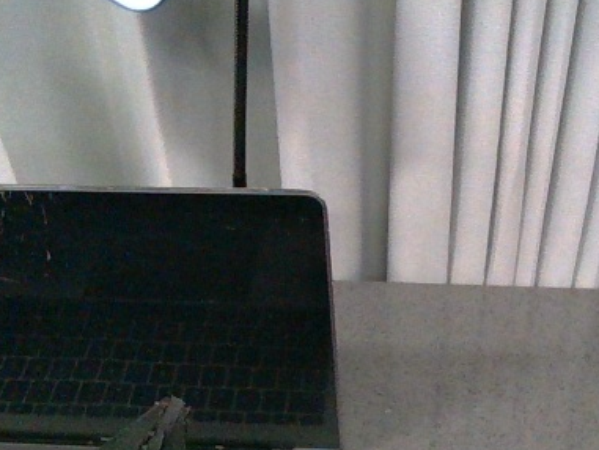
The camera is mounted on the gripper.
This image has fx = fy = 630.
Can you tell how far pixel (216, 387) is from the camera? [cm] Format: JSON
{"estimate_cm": 38.4}
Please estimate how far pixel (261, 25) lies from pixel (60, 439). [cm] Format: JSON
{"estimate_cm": 35.2}
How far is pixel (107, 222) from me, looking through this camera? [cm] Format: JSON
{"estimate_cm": 31.9}
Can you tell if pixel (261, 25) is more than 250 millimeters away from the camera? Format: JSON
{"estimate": true}
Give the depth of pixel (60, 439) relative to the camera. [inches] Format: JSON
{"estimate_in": 17.3}
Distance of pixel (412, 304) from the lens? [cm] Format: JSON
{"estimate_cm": 57.7}
